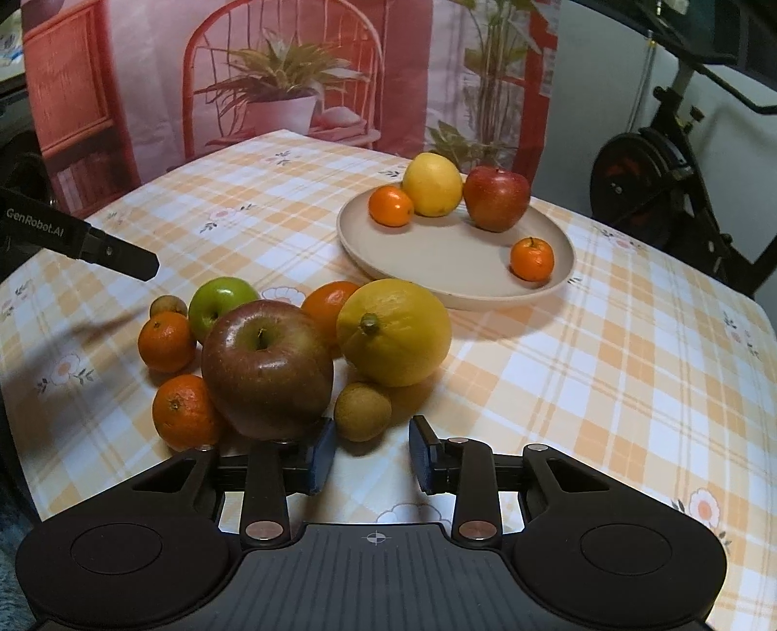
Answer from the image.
| the lemon at x=392, y=325 width, estimated | 5 cm. |
| closer to viewer the green fruit at x=363, y=410 vs the red apple at x=498, y=195 | The green fruit. |
